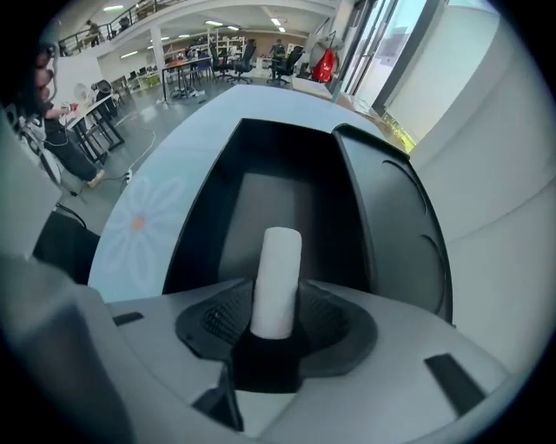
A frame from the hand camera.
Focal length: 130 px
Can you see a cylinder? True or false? True
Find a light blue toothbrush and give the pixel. Not in the image
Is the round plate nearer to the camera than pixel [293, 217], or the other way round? Not in the image
